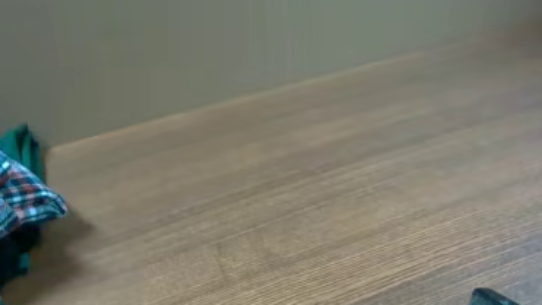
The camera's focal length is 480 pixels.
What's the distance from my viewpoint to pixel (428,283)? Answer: 33.0cm
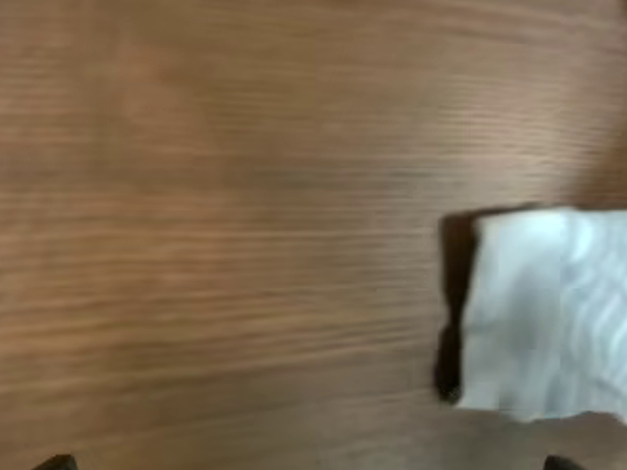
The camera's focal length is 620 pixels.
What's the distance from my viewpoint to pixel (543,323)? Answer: 22.5cm
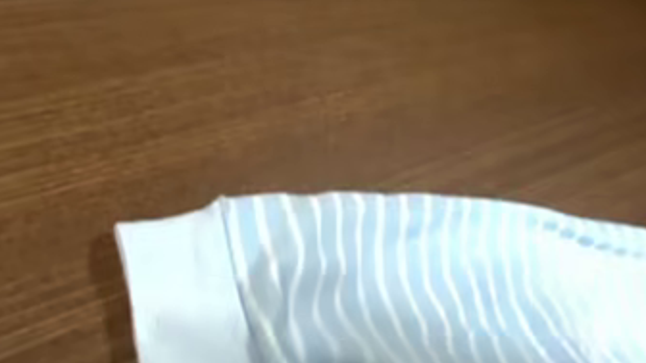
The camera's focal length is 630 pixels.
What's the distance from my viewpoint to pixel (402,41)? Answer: 30.4cm
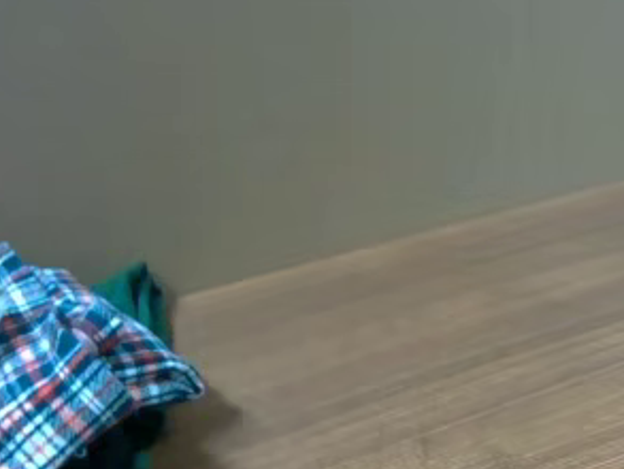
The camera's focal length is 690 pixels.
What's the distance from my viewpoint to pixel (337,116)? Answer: 59.0cm
